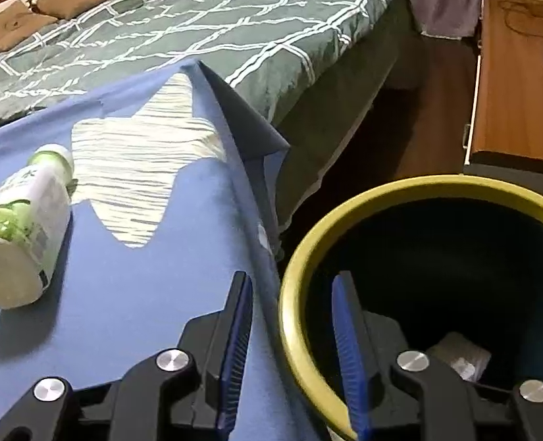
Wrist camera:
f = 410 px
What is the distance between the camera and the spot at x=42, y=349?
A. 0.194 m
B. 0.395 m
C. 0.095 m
A
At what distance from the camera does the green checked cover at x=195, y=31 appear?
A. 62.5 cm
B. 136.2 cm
B
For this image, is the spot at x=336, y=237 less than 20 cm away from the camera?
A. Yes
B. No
B
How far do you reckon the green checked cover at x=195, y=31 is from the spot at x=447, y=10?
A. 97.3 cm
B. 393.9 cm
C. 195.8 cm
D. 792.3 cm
C
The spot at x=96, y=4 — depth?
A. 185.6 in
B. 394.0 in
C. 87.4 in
C
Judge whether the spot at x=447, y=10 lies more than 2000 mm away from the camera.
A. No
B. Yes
B
